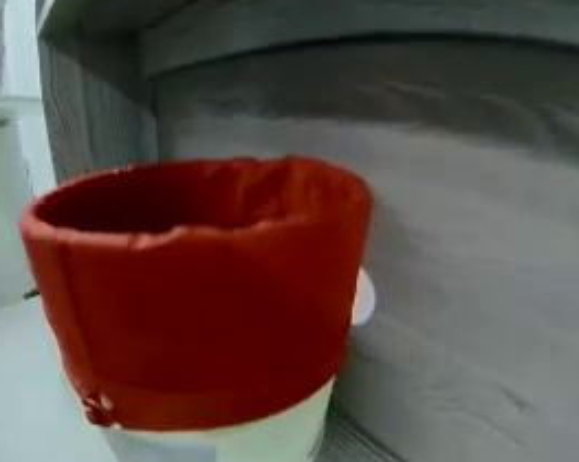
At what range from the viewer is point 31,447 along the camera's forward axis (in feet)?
0.602

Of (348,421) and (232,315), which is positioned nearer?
(232,315)

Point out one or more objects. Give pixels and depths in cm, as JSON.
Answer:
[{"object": "red container", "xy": [201, 315], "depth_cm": 10.3}]

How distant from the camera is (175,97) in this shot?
1.164ft

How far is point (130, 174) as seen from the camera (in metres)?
0.225

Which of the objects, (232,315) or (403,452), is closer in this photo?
(232,315)

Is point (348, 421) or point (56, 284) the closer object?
point (56, 284)

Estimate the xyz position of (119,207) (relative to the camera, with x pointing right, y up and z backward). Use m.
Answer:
(-0.117, 0.020, -0.220)

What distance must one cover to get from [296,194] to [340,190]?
0.135 feet

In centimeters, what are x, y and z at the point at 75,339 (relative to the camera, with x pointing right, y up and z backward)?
(-8.4, -3.9, -10.9)

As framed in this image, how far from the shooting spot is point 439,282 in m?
0.177

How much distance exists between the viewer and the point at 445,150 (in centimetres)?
16.4

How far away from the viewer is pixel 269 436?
0.138 meters

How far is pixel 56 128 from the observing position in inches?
12.74

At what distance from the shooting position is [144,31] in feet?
1.135

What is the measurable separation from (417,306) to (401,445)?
4.48 inches

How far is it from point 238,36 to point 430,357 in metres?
0.265

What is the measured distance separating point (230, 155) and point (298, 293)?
8.35 inches
